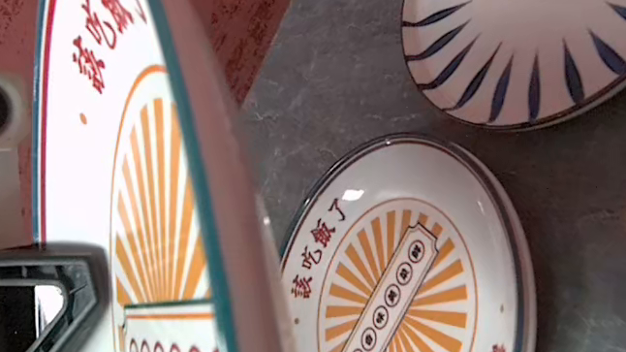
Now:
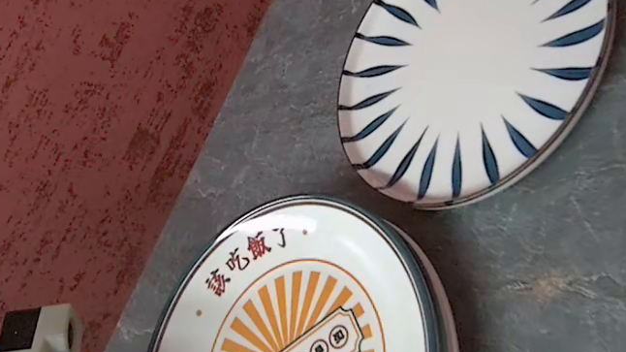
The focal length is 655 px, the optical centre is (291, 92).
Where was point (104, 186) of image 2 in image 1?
hidden
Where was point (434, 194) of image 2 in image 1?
[508, 116]
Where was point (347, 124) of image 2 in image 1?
[412, 42]
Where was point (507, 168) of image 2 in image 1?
[593, 86]
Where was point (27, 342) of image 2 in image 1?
moved
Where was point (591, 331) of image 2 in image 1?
out of view
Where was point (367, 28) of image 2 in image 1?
out of view
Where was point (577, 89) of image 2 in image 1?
out of view
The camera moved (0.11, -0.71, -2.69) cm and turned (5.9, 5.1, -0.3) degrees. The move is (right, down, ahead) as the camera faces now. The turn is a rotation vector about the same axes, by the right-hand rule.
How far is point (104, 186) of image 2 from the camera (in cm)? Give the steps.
Match in image 1: hidden, so can't triangulate
Depth by eye ≈ 66.1 cm
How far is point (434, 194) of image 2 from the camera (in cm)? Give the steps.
Match in image 1: (508, 116)
Lens distortion: small, but non-square pixels can throw off triangulation
Depth by eye ≈ 39.7 cm
